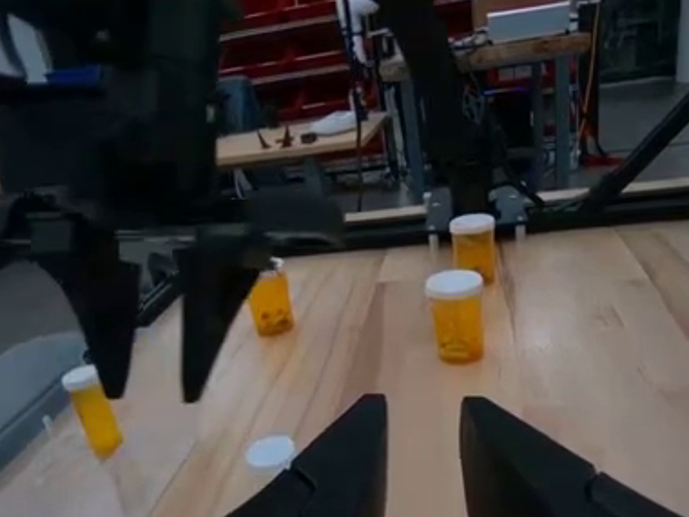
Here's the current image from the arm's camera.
How wide should I open the fingers to get around the small bottle located at x=454, y=287, in centimeters? Tell me briefly.
Answer:
I'd put it at 3.7 centimetres.
Length of the small bottle located at x=454, y=287, in centimeters? Tell me briefly.
Answer:
Looks like 7.4 centimetres.
